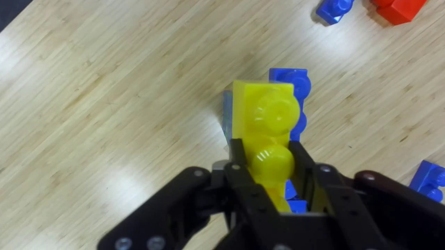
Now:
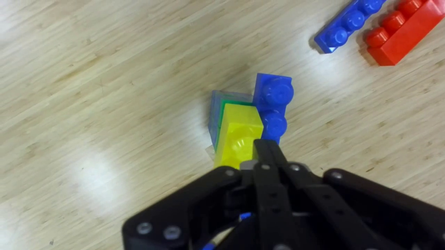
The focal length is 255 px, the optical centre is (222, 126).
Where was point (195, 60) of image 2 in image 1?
[196, 60]
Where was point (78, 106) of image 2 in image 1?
[91, 128]
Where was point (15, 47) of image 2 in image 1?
[22, 82]
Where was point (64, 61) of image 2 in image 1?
[70, 87]
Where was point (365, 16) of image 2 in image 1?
out of view
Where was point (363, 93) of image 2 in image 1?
[381, 58]
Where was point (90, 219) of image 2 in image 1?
hidden
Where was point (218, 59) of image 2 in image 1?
[219, 54]
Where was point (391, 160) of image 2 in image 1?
[426, 125]
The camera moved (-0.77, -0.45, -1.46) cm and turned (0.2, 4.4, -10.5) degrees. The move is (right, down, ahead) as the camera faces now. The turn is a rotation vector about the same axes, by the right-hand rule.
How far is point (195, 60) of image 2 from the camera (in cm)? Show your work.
Match in image 1: (196, 60)
Lens distortion: small
Corrected for the turn = (196, 60) rotated by (-0.2, -4.4, 10.5) degrees = (189, 55)
Disparity in x = 189 - 195 = -6 px, too small to triangulate
Estimated depth ~ 38.3 cm
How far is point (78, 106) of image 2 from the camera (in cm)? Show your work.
Match in image 1: (91, 128)
Lens distortion: small
Corrected for the turn = (91, 128) rotated by (-0.2, -4.4, 10.5) degrees = (67, 102)
Disparity in x = 67 - 78 = -11 px
Pixels from centre = 67 - 222 = -155 px
Depth = (focal length * move right - pixels from centre * move ahead) / disparity = (255 * (-0.77) - (-155) * (-1.46)) / (-11) = (-196.35 - 226.3) / (-11) = -422.65 / (-11) = 38.4 cm
